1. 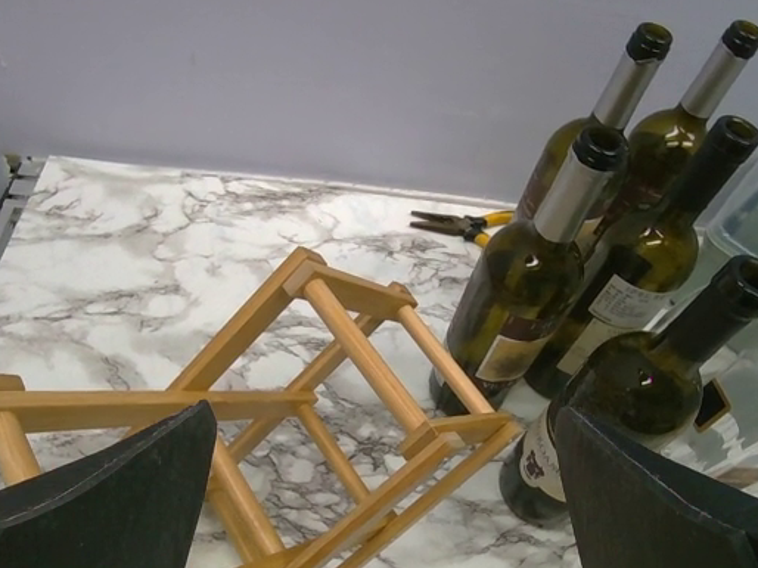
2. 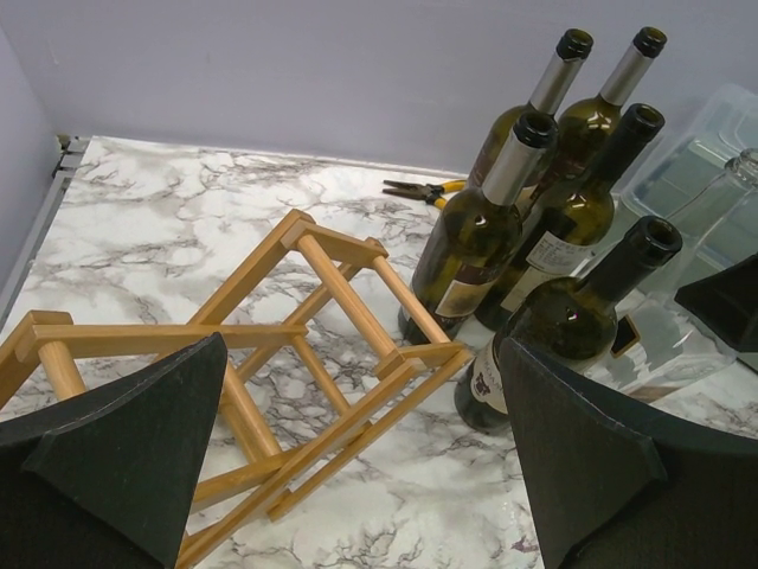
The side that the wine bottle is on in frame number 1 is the right.
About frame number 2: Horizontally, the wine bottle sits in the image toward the right.
